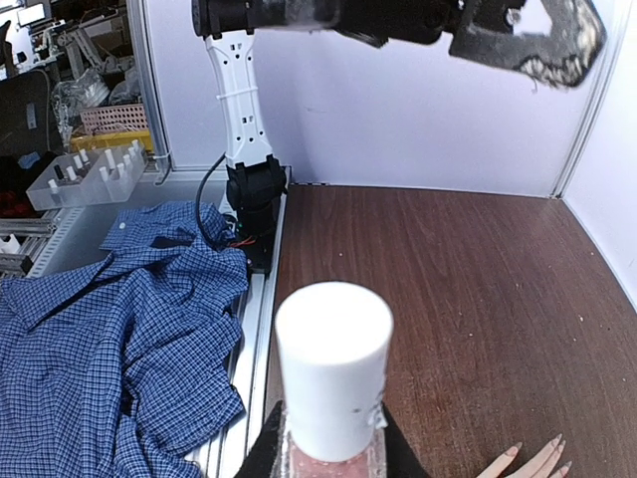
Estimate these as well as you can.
measured depth of pixel 420,343 - 44.2 cm
measured depth of pixel 550,81 - 6.1 cm
measured depth of pixel 587,145 - 65.1 cm
measured depth of pixel 465,338 - 44.7 cm
measured depth of pixel 358,216 - 64.0 cm
measured depth of pixel 444,460 - 32.0 cm
pixel 48,169 depth - 65.7 cm
